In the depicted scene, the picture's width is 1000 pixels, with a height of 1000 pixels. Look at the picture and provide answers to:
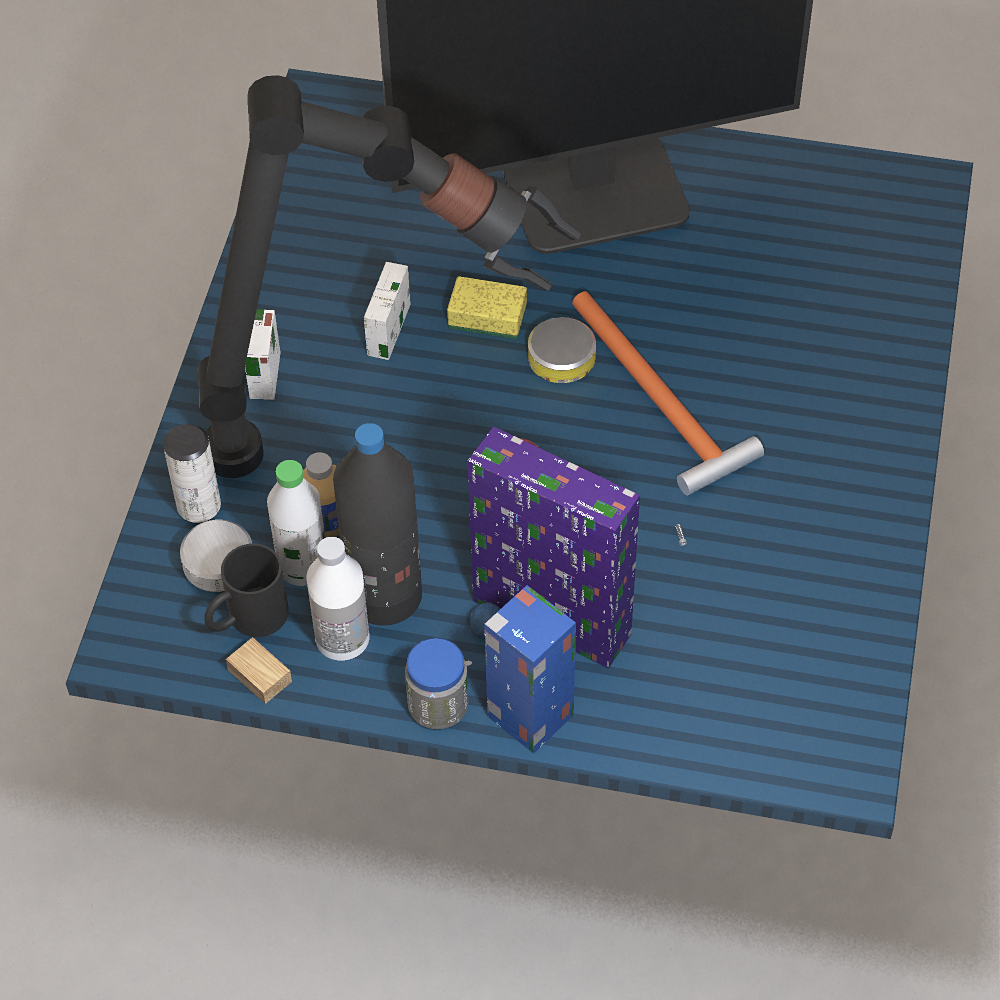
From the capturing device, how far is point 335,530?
9.043 feet

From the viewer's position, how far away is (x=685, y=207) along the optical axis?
3051 millimetres

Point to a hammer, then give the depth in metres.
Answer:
(670, 405), 2.843 metres

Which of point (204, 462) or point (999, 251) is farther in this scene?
point (999, 251)

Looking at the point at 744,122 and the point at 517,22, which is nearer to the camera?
the point at 517,22

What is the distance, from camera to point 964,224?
304.1 cm

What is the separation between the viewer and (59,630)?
3.715 metres

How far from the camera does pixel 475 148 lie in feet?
9.648

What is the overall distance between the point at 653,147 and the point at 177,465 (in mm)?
842

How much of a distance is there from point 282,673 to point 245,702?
5.5 cm

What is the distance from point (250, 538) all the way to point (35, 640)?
1089 millimetres

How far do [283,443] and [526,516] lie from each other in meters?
0.462

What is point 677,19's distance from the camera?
285.3 centimetres

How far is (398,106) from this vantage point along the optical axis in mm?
2845

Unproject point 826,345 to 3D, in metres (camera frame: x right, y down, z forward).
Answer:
(0.412, -0.195, 2.926)

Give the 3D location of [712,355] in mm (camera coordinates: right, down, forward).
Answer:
(268, -182, 2919)

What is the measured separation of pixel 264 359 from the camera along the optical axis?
282.2 centimetres

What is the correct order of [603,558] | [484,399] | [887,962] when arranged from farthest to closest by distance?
1. [887,962]
2. [484,399]
3. [603,558]
